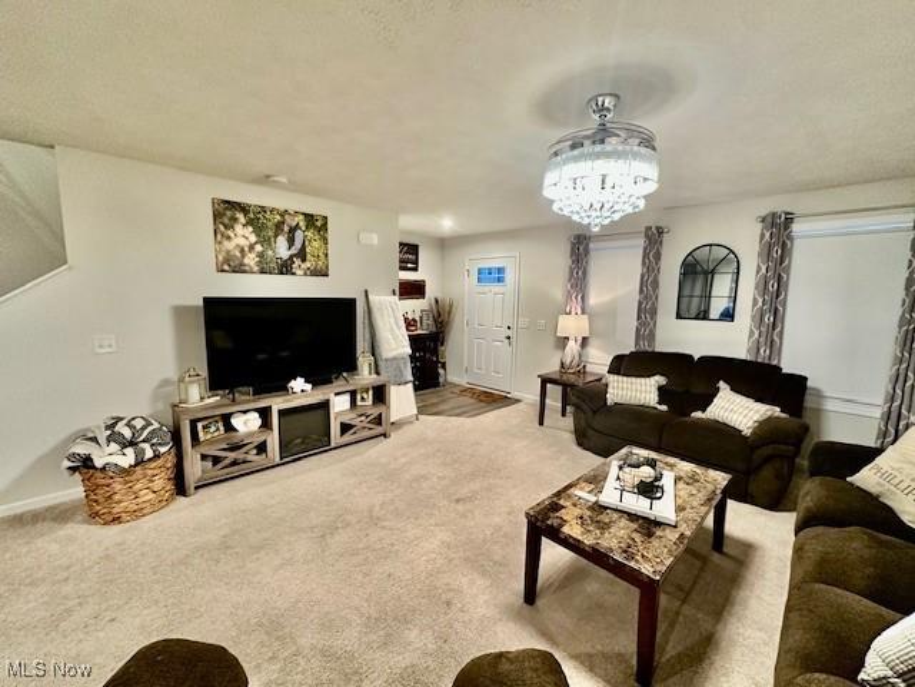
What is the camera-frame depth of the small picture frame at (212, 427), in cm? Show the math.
Edge pixels: (196, 433), (224, 423)
Physical span parallel to the image plane: about 22.7 cm
Span in the image = sqrt((224 - 196)^2 + (433 - 423)^2) = 30 px
Focal length: about 380 px
Depth = focal length * physical span / span in the image = 380 * 22.7 / 30 = 287.5 cm
